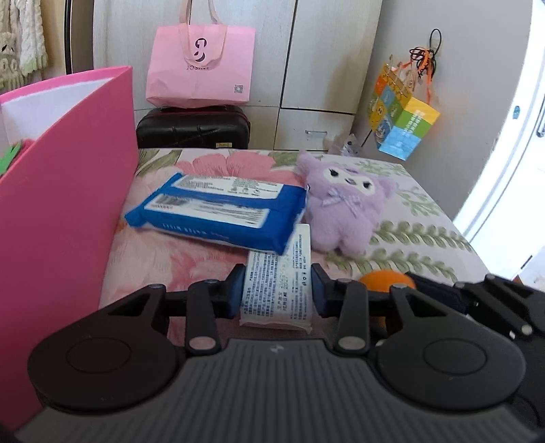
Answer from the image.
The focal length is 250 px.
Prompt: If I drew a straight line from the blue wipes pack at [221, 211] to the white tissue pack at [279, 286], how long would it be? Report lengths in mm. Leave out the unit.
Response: 64

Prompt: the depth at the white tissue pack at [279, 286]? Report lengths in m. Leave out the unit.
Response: 0.134

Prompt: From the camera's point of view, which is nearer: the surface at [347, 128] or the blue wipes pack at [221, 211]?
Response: blue wipes pack at [221, 211]

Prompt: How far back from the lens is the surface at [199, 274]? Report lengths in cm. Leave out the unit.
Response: 16.5

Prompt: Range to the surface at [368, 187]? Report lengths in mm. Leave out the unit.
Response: 215

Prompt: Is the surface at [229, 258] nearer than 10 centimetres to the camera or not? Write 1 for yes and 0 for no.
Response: 0

